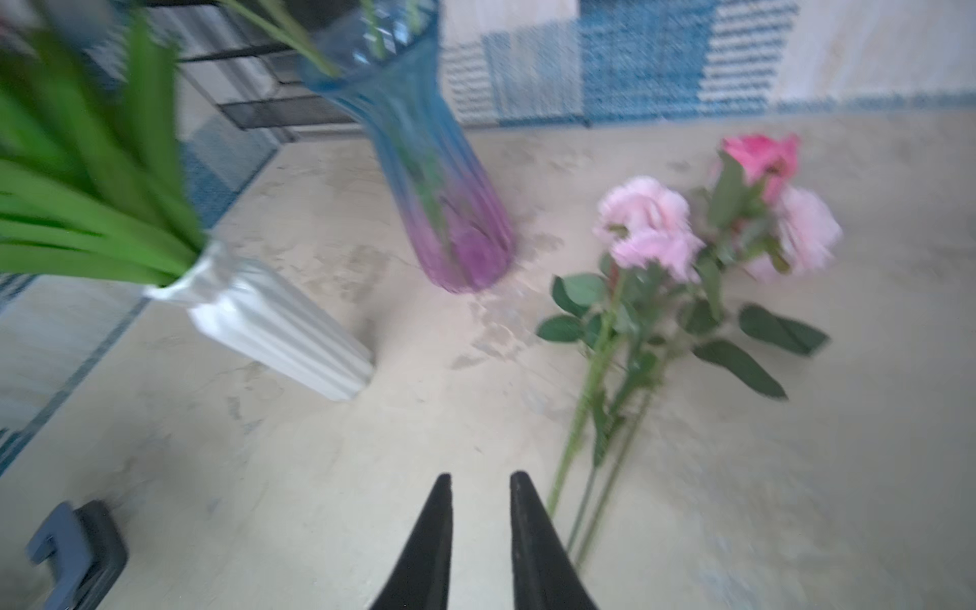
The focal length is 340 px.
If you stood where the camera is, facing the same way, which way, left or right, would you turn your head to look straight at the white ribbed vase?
left

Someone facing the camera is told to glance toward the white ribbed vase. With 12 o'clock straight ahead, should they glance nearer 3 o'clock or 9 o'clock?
3 o'clock

